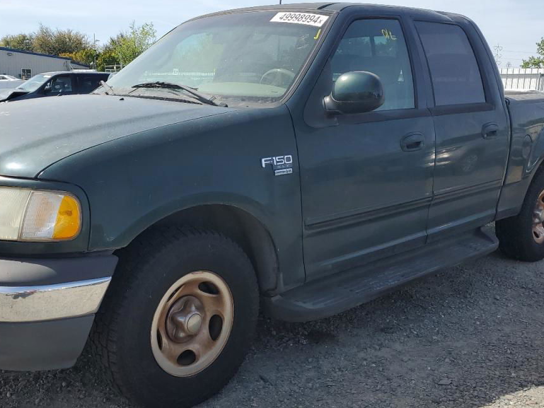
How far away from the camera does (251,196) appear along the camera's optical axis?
296cm

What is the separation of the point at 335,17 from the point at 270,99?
0.73 m

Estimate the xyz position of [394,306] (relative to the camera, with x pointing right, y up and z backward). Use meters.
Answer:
(0.84, -0.70, -4.46)

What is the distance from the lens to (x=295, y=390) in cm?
321

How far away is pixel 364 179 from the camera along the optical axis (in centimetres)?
351

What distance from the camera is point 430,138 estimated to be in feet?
13.1

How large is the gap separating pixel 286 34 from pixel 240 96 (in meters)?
0.54

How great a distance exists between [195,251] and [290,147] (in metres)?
0.75

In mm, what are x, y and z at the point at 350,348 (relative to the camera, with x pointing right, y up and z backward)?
(450, -835, -3758)

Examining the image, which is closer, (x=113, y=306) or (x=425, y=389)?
(x=113, y=306)

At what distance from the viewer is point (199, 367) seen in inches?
115

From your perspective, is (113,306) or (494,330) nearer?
(113,306)

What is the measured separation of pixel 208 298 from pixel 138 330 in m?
0.41

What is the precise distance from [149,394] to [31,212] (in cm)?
94

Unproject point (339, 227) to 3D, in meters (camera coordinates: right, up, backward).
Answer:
(0.36, -0.12, -3.44)

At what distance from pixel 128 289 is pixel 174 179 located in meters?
0.49

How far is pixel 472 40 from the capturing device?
4816 millimetres

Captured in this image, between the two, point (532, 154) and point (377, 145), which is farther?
point (532, 154)

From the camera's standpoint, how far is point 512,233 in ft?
17.8

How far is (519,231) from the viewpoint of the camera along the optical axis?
17.7 ft

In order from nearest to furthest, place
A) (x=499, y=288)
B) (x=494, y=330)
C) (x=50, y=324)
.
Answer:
(x=50, y=324)
(x=494, y=330)
(x=499, y=288)

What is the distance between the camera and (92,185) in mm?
2444

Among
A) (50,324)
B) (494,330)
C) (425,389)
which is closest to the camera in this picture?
(50,324)
